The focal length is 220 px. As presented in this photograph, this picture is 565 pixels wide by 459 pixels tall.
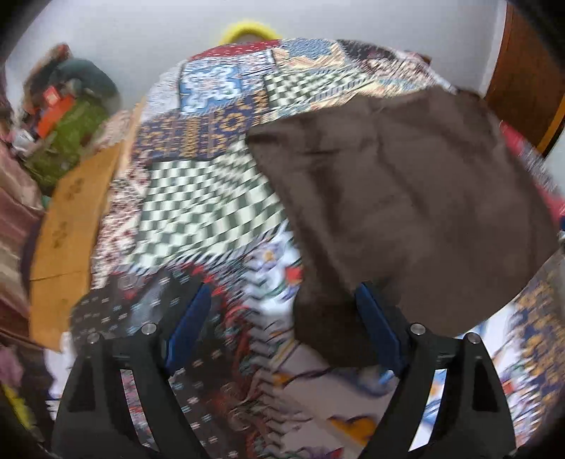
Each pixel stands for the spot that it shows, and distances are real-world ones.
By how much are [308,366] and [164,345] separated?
0.094 m

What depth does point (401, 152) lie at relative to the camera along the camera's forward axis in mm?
159

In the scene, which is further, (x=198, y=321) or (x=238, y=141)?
(x=238, y=141)

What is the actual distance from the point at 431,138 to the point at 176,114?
42.4cm

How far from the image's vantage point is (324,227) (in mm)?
151

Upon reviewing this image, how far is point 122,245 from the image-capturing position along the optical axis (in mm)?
227

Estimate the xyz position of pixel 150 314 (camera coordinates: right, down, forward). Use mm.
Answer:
(-120, 78, 157)

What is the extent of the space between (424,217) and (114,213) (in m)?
0.372

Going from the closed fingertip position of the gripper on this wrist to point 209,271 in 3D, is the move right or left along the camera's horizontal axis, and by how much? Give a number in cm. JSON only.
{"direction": "left", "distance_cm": 6.2}

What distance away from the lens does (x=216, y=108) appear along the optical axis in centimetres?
35.3

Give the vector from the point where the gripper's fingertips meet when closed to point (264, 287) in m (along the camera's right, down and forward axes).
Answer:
(-0.013, 0.006, 0.016)

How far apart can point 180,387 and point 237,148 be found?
11.28 inches

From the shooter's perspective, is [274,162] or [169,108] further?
[169,108]

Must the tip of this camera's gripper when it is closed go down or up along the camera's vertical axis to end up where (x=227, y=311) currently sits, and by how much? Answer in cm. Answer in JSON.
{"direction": "down", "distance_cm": 2.4}

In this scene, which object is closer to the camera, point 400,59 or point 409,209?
point 409,209

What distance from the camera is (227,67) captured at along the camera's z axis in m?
0.360

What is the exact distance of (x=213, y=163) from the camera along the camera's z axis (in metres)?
0.312

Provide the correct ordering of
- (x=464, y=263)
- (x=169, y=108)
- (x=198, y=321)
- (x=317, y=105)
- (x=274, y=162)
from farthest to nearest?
1. (x=169, y=108)
2. (x=317, y=105)
3. (x=274, y=162)
4. (x=464, y=263)
5. (x=198, y=321)

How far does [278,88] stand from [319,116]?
0.177m

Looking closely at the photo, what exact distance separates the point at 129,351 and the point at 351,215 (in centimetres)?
15.0

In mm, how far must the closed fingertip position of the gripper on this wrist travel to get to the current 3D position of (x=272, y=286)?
18

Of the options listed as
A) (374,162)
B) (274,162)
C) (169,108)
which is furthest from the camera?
(169,108)

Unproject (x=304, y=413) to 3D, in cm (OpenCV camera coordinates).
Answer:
(1.4, 11.8, 9.9)

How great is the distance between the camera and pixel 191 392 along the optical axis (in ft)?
0.403

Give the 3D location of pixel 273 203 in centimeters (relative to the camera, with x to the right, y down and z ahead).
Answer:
(-0.9, -2.1, 18.8)

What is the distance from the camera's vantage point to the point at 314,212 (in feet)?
0.524

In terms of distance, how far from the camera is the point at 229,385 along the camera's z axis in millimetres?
119
